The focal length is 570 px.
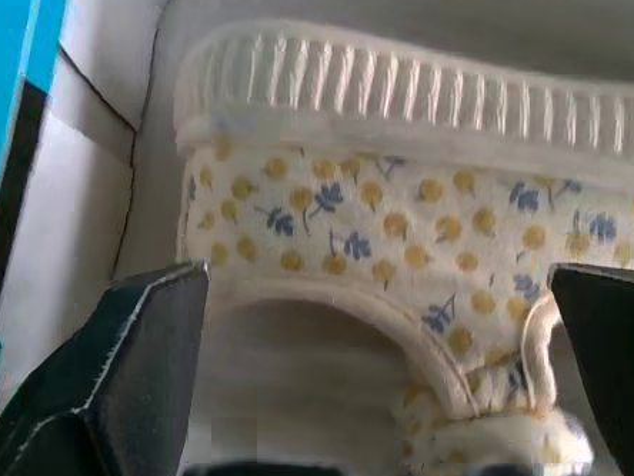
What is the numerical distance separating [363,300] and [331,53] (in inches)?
2.13

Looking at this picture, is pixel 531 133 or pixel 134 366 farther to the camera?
pixel 531 133

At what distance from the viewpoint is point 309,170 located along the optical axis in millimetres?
125

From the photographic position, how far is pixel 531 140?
4.94 inches

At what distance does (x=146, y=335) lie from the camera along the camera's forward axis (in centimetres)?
7.3

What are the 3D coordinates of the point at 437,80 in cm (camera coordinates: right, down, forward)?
(2.7, -3.5, 12.4)

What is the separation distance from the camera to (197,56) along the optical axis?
0.12 meters

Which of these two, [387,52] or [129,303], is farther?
[387,52]

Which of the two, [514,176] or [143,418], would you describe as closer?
[143,418]

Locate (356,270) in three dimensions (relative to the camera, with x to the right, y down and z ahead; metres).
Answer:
(0.009, 0.007, 0.127)

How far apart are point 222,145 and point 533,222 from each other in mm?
73

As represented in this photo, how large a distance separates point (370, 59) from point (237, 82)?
29 mm

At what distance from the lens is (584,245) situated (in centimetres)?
13.0

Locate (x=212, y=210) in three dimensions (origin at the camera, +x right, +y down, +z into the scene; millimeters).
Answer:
(-23, -6, 127)

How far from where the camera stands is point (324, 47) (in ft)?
0.40

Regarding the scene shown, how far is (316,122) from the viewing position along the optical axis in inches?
4.81

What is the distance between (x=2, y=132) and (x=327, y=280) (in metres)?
0.07

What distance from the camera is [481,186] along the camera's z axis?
0.13m

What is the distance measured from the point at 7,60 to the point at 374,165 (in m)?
0.07

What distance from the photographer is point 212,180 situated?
126 mm

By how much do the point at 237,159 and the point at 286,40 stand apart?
2.7 cm
